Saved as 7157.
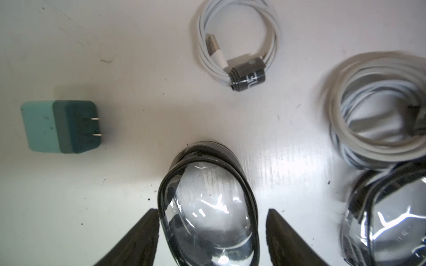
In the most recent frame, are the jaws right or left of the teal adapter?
Right
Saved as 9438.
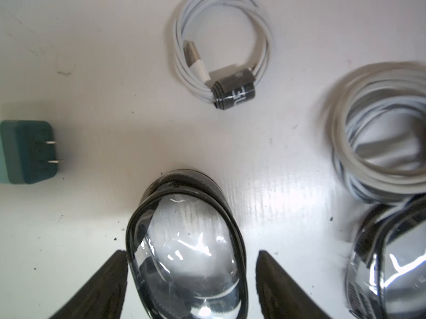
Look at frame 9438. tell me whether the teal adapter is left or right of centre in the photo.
Left
